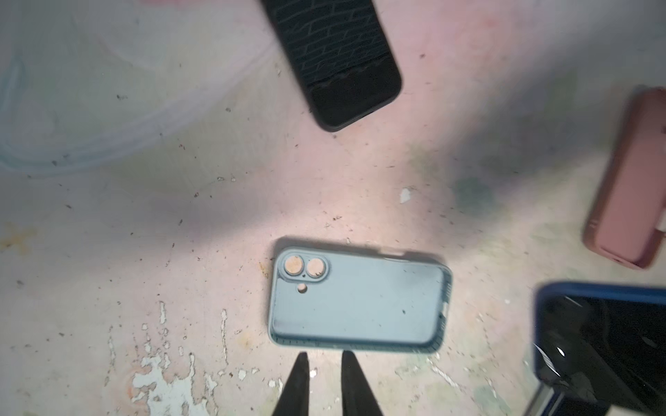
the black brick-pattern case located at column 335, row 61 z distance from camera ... 17 cm
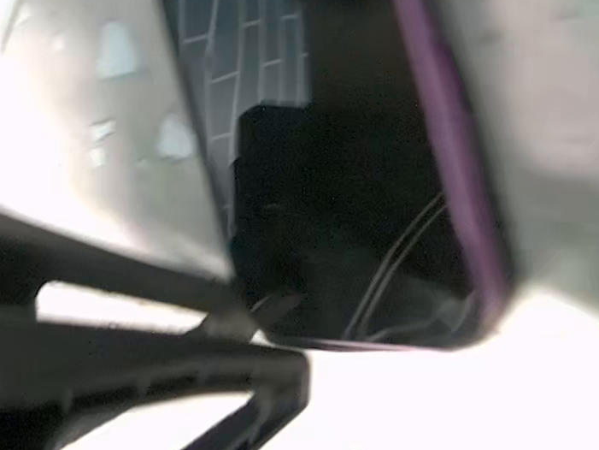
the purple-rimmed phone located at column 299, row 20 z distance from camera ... 13 cm
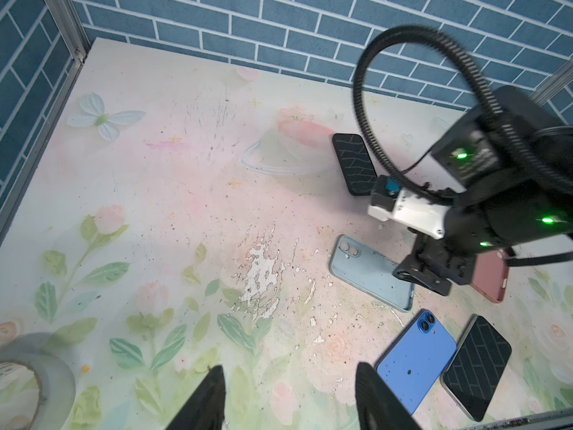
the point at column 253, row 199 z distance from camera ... 43 cm
